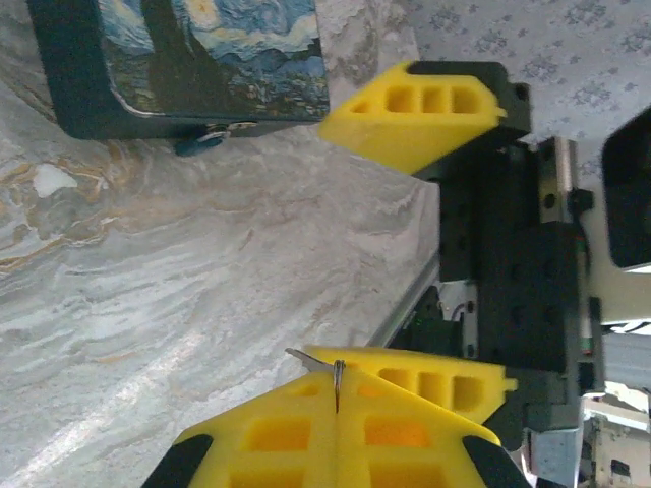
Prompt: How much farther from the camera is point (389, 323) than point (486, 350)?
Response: 37.0 centimetres

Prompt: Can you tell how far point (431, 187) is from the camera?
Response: 66.4 centimetres

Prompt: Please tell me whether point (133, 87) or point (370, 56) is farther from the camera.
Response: point (370, 56)

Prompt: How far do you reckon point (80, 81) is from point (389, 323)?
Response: 43.6 centimetres

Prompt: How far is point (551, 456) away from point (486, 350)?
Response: 78.6 centimetres

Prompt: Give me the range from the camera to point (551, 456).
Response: 76.0 centimetres

